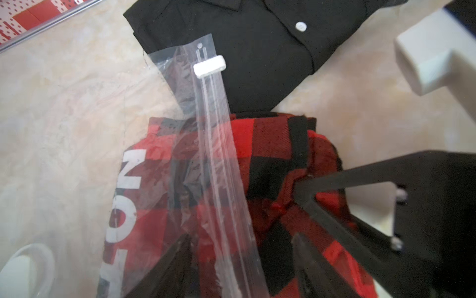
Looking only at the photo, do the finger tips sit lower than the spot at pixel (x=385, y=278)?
No.
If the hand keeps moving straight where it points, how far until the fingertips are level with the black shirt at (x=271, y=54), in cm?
Roughly 13.1 cm ahead of the tips.
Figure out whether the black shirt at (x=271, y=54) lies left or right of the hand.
I'm going with right.
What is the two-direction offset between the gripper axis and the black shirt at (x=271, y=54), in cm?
The gripper should go 3.3 cm to the right and 9.0 cm up.
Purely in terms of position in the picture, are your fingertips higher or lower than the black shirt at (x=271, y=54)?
In the picture, the fingertips appear lower than the black shirt at (x=271, y=54).
